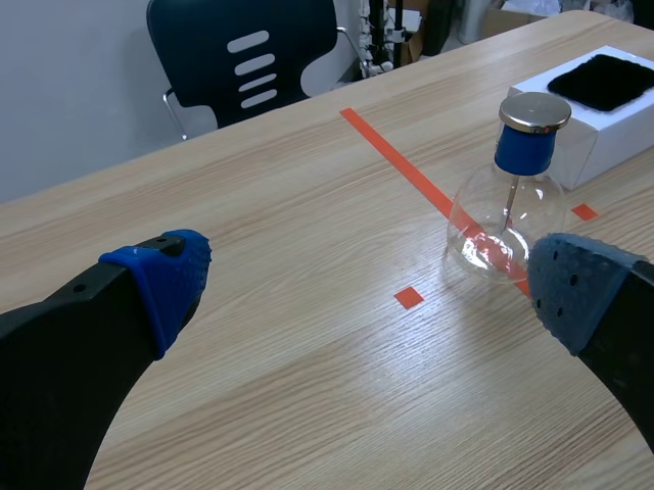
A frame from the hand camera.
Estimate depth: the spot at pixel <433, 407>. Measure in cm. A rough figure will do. Roughly 30 cm from the viewpoint.
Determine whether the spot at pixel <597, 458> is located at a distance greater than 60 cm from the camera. No.
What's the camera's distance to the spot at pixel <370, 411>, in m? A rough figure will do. Approximately 0.31 m.
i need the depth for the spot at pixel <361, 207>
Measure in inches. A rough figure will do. That's 18 in.
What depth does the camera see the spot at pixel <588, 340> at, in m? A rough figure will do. Somewhere near 0.09 m.
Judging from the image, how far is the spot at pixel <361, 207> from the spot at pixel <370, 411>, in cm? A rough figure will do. Looks like 23 cm.
